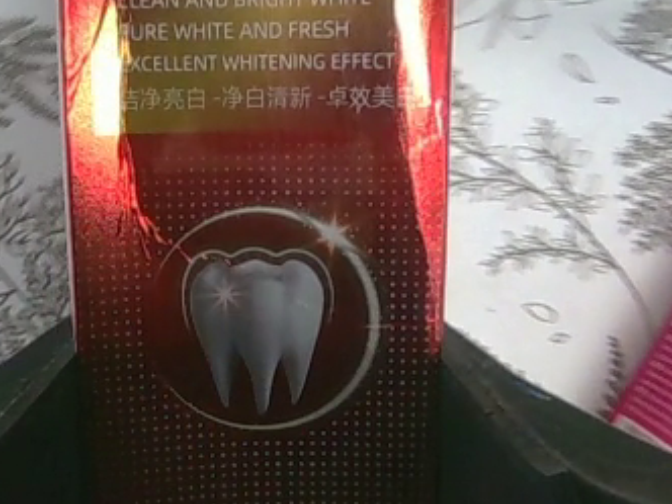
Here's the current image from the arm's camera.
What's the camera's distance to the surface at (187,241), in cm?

11.4

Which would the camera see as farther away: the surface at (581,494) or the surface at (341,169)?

surface at (341,169)

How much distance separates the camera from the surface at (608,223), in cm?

20.1

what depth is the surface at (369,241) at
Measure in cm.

11.7

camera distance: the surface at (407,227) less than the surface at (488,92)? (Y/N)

Y

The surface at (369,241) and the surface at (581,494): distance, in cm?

5.4

